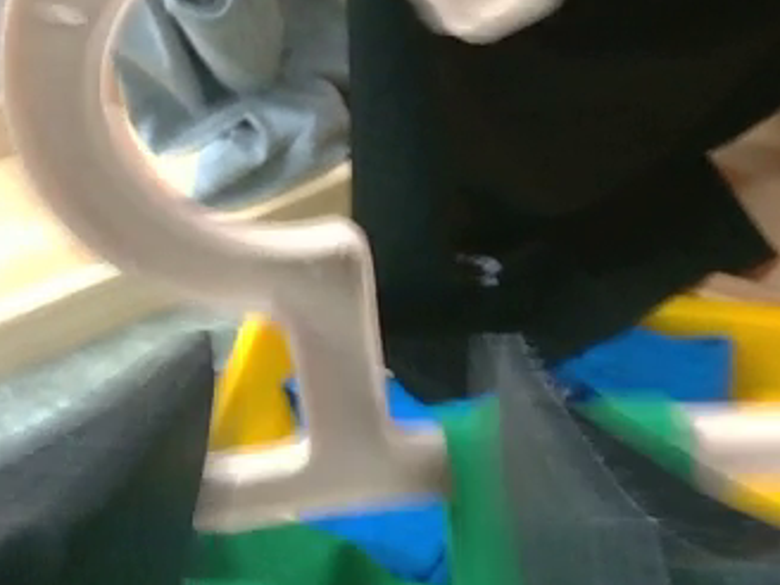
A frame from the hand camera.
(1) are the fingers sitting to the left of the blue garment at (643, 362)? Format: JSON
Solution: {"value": true}
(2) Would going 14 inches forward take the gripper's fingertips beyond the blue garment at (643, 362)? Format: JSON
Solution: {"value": true}
